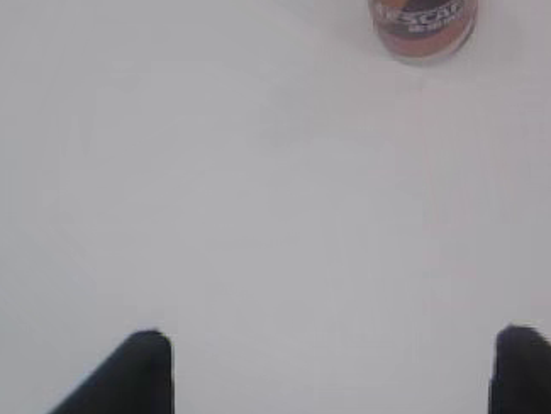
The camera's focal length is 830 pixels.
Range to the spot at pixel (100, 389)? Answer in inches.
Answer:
roughly 4.0 inches
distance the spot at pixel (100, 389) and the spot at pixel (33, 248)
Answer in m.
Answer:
roughly 0.415 metres
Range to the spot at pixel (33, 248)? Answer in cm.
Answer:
roughly 49.8 centimetres
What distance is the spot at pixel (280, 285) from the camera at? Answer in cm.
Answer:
roughly 45.7 centimetres
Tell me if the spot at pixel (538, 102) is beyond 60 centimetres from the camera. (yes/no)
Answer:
no
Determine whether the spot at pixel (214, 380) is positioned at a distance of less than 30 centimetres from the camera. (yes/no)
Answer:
no
